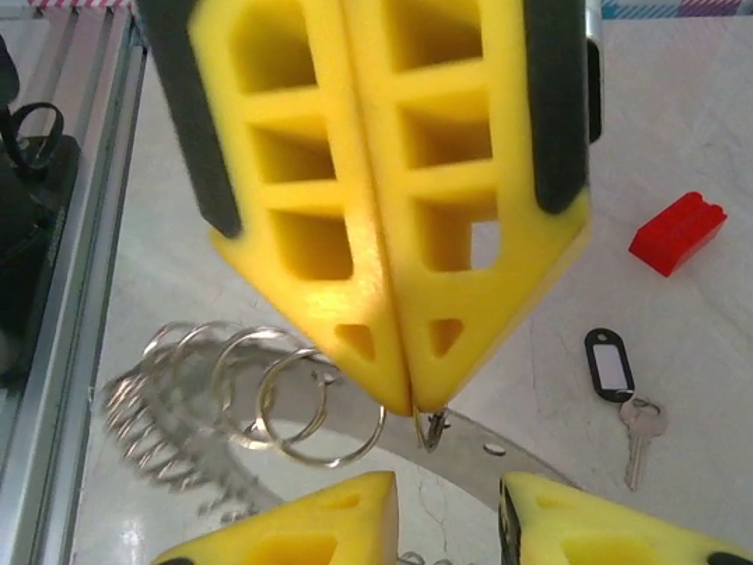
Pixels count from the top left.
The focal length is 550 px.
The distance from the camera to the small red block is fourteen inches.
